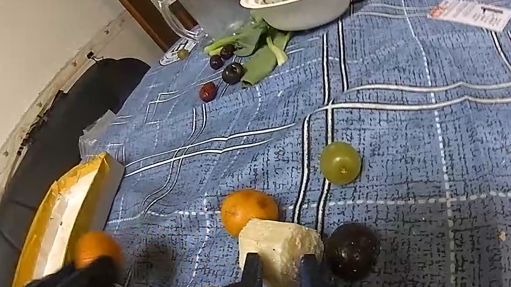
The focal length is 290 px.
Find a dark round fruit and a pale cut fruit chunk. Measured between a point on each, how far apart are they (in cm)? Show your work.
Dark round fruit: at (352, 251), depth: about 12.1 cm
Pale cut fruit chunk: at (281, 248), depth: about 11.9 cm
Offset in the image plane: about 3.1 cm
Depth offset = 12.1 - 11.9 = 0.2 cm
Distance = sqrt(offset in the image plane^2 + depth offset^2) = sqrt(3.1^2 + 0.2^2) = 3.1 cm
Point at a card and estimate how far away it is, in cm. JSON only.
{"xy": [472, 14], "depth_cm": 19.4}
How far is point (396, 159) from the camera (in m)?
0.158
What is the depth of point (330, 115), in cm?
18.3
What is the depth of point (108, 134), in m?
0.477
